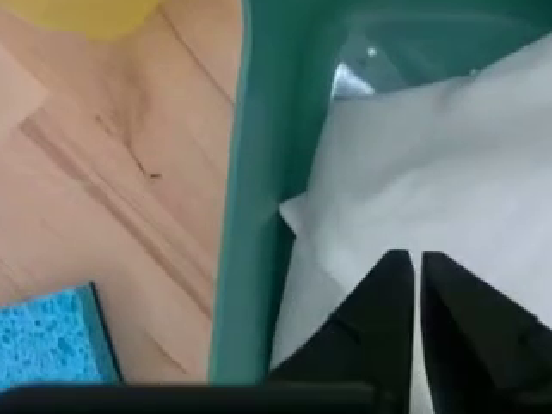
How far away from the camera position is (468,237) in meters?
0.17

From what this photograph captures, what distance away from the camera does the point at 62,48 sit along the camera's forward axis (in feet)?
0.87

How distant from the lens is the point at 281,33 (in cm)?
19.8

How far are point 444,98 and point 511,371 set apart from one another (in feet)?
0.48

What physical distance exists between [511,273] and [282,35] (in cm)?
11.3

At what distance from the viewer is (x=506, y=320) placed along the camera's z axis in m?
0.07

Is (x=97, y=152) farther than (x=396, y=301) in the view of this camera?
Yes

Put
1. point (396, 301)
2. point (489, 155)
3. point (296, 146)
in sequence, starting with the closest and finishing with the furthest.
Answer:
point (396, 301)
point (489, 155)
point (296, 146)

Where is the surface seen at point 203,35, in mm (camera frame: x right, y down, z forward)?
(-31, -77, 256)

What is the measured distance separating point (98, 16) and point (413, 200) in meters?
0.14

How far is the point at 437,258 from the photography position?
0.329 feet

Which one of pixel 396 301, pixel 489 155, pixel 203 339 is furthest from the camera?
pixel 203 339

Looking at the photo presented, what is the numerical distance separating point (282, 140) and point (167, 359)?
0.11m

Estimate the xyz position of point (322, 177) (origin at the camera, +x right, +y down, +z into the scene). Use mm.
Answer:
(18, -11, 207)

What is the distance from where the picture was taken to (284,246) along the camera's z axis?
0.748ft

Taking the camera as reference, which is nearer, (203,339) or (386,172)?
(386,172)

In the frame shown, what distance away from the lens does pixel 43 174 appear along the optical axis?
26.6 centimetres

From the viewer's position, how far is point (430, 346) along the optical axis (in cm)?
9.1

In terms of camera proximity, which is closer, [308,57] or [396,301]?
[396,301]

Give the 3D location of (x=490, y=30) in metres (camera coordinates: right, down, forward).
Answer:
(0.093, -0.077, 0.229)

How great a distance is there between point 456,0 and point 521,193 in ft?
0.34

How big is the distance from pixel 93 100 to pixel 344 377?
0.753ft

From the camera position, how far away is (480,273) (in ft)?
0.55
